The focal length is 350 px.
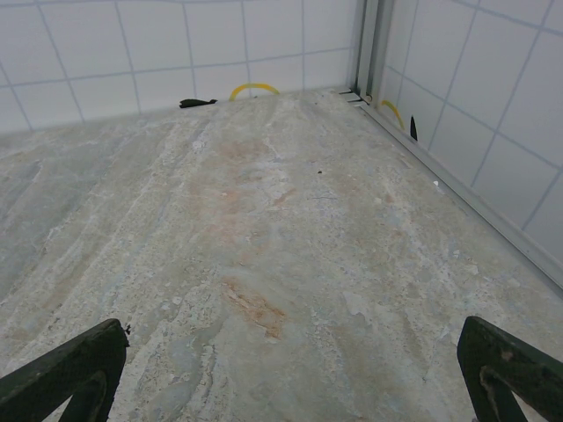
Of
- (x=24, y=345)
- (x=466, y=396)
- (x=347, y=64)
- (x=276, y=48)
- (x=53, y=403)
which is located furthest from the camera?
(x=347, y=64)

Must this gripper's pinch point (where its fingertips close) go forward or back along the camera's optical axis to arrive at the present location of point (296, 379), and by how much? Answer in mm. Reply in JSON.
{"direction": "forward", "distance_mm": 83}

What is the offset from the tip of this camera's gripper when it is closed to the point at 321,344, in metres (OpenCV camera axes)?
(0.019, 0.040, 0.097)

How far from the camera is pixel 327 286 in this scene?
0.727 feet

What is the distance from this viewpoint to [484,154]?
0.345 meters

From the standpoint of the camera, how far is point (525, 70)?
0.285 metres

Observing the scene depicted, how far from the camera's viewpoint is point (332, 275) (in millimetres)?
228

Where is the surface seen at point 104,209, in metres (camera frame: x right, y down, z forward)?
(-0.148, -0.001, 0.280)

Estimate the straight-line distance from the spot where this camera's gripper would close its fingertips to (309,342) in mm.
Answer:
106

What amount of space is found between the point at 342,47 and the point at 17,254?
0.441 m

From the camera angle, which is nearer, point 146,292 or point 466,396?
point 466,396

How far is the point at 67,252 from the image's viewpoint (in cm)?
24.5

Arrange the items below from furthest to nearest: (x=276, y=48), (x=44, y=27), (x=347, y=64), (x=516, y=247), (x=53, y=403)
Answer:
(x=347, y=64) → (x=276, y=48) → (x=44, y=27) → (x=516, y=247) → (x=53, y=403)

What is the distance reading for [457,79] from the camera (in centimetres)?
35.7

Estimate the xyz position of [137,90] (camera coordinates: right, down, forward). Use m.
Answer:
(-0.187, -0.154, 0.434)

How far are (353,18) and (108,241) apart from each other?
409 mm

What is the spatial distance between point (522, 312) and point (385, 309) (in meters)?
0.083

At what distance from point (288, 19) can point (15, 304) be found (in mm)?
411

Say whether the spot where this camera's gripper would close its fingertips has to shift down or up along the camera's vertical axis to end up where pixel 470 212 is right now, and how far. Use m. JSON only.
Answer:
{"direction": "up", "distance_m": 0.034}

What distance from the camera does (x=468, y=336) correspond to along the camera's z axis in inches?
3.53

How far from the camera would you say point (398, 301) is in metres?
0.213

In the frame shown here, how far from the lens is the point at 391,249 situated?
245 mm

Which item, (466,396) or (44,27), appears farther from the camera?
(44,27)

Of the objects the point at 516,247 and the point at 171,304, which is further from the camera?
the point at 516,247

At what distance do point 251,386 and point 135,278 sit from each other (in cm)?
10.7

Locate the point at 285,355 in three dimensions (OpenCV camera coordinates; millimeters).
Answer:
(0, 79, 187)

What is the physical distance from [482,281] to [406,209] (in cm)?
7.8
